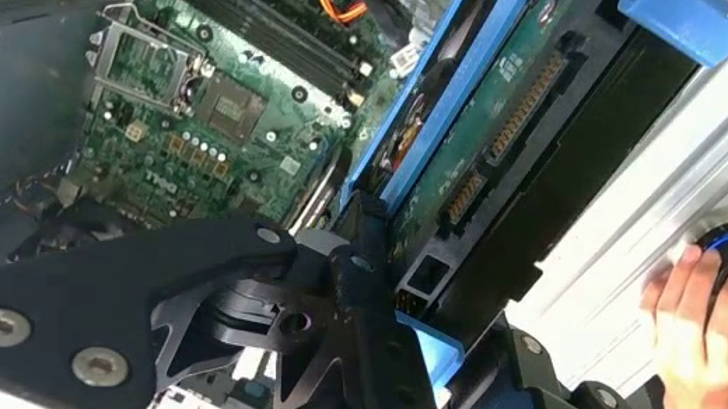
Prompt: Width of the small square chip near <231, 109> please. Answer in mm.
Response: 41

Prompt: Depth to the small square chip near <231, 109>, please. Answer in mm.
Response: 403

